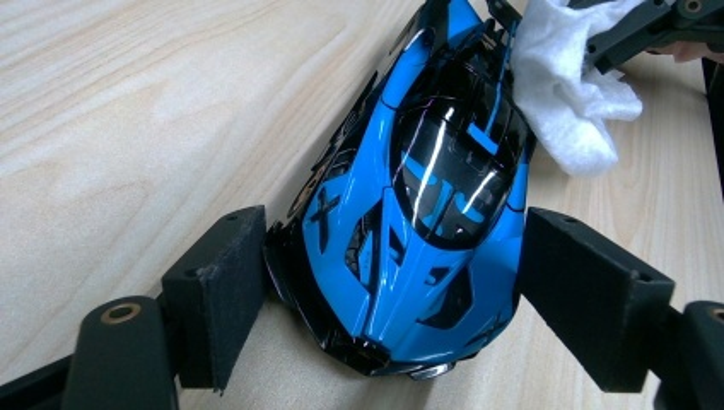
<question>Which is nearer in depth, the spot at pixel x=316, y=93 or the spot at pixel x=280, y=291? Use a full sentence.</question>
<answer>The spot at pixel x=316, y=93 and the spot at pixel x=280, y=291 differ in depth, and the closer of them is the spot at pixel x=280, y=291.</answer>
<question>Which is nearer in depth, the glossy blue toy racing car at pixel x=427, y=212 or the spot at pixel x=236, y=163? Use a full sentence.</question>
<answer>The glossy blue toy racing car at pixel x=427, y=212 and the spot at pixel x=236, y=163 differ in depth, and the closer of them is the glossy blue toy racing car at pixel x=427, y=212.</answer>
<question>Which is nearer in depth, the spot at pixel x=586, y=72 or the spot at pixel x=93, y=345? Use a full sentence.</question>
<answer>The spot at pixel x=586, y=72 and the spot at pixel x=93, y=345 differ in depth, and the closer of them is the spot at pixel x=93, y=345.</answer>
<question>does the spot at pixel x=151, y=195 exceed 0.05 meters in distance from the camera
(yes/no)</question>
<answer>yes</answer>
